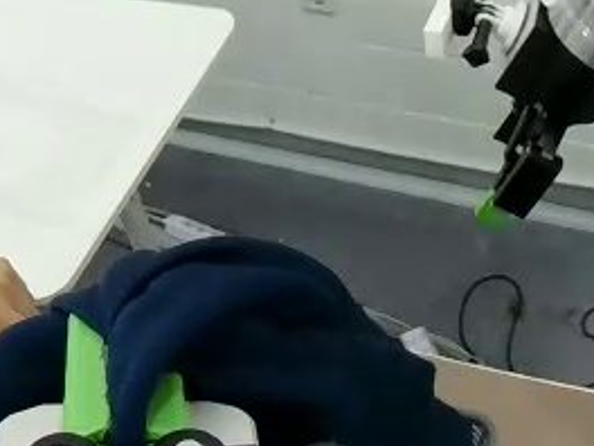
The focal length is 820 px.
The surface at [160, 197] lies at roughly 2173 millimetres from the camera.
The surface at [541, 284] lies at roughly 1902 millimetres from the camera.
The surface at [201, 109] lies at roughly 2151 millimetres from the camera.
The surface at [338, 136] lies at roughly 2053 millimetres from the camera.
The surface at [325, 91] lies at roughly 1946 millimetres from the camera.
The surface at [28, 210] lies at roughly 1040 millimetres from the camera.
